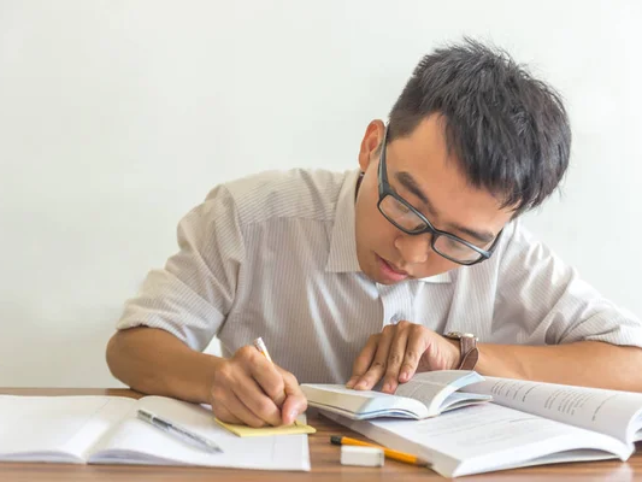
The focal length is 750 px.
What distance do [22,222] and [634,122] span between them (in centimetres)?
189

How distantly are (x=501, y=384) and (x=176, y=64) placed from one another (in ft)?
4.51

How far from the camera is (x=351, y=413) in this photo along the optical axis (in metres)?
1.02

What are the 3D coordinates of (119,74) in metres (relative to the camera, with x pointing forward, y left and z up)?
(2.14, 0.57, 0.47)

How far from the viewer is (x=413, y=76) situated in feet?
4.71

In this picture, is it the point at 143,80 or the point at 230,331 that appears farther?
the point at 143,80

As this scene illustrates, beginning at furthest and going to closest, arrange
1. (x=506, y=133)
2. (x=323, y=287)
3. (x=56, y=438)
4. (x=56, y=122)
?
(x=56, y=122) → (x=323, y=287) → (x=506, y=133) → (x=56, y=438)

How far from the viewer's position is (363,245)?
4.73 feet

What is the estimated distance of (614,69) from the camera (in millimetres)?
2402

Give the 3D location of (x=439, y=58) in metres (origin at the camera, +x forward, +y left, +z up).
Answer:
(1.40, -0.22, 0.34)

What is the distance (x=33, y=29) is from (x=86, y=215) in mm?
531

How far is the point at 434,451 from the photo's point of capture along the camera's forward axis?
34.3 inches

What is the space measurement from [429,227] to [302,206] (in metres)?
0.44

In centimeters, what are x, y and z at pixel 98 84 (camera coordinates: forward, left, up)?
(213, 63, 44)

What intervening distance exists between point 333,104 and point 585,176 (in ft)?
2.78

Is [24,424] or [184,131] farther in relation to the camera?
[184,131]

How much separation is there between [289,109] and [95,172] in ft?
1.93

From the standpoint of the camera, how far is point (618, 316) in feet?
5.20

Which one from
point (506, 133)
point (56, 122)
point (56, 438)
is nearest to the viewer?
point (56, 438)

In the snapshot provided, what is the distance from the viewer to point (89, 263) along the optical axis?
2.13m

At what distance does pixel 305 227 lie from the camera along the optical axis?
5.23 feet

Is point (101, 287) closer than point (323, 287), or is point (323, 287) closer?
point (323, 287)

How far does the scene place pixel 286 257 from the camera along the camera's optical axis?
1582 mm
